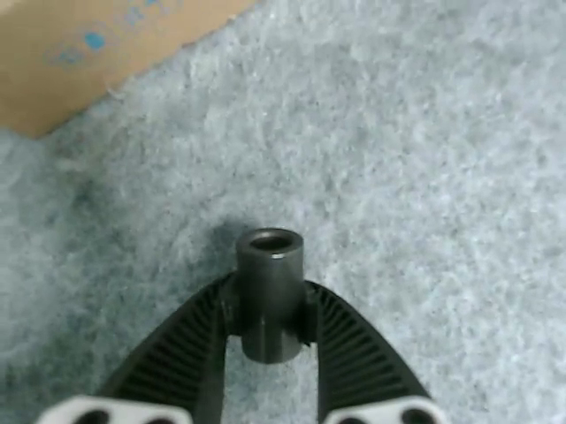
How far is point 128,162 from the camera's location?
0.149 m

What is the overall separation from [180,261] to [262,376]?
0.049 meters

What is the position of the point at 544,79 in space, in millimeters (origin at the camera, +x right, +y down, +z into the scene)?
(83, -44, 132)

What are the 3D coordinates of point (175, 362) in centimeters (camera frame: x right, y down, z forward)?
(-2.6, 3.3, 8.8)

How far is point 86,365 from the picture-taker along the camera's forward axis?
14.4cm

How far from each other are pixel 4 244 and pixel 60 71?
2.85 inches

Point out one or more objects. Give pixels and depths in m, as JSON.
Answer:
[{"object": "sleeve", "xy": [270, 286], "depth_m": 0.109}]

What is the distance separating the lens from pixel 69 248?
0.488ft

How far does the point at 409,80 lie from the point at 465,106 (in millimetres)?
21

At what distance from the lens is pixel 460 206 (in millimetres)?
132

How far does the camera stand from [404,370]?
0.087 m

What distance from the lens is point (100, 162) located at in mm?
150

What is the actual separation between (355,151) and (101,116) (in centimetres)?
9.7

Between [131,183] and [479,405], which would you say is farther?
[131,183]

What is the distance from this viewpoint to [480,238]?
13.1 cm

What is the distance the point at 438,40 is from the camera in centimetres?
13.7
